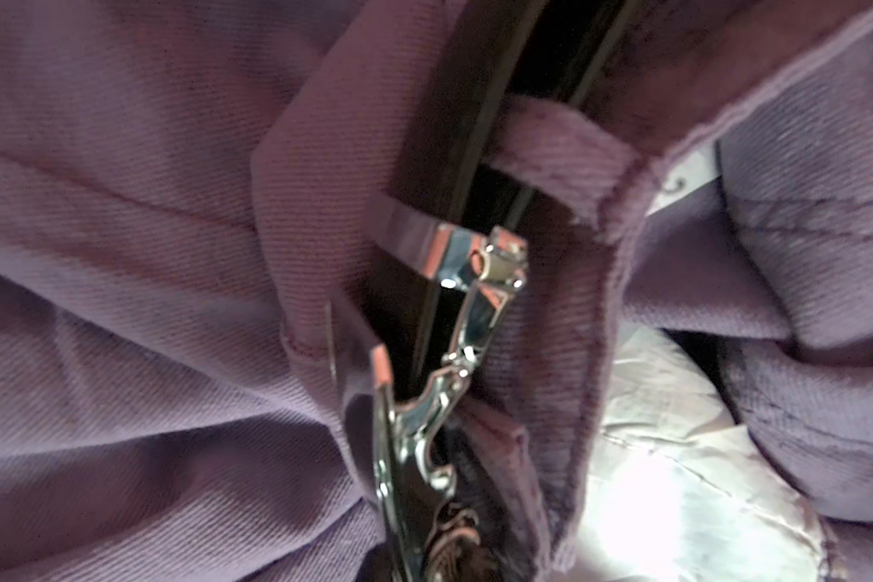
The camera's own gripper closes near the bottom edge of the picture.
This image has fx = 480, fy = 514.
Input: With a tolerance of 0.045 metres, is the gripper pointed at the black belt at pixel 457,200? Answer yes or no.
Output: No
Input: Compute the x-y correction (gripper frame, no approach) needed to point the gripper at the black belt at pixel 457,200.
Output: Right 0.005 metres / up 0.067 metres
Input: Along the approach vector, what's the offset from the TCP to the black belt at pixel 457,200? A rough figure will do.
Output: 1 centimetre
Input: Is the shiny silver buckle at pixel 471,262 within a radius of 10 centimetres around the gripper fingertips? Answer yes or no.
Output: Yes
